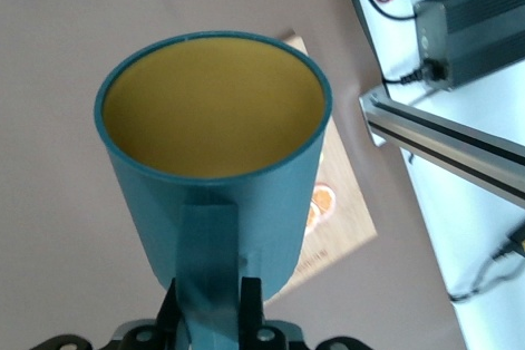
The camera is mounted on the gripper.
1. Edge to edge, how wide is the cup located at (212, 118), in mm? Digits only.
69
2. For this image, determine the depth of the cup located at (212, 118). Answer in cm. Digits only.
20.2
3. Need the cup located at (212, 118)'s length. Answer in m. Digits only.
0.113
